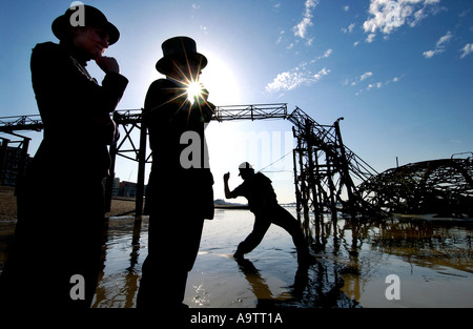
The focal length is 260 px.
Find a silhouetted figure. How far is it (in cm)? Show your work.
Location: (177, 173)
Edges: (166, 308), (183, 37)
Size in pixels = √((183 − 166)² + (308 − 37)²) = 272 px
Physical size ≈ 160.0 cm
Distance = focal length × physical size ÷ size in pixels = 260 × 160.0 ÷ 272 = 152.9 cm
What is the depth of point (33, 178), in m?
1.104
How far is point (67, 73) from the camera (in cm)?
120.7
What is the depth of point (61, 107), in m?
1.186
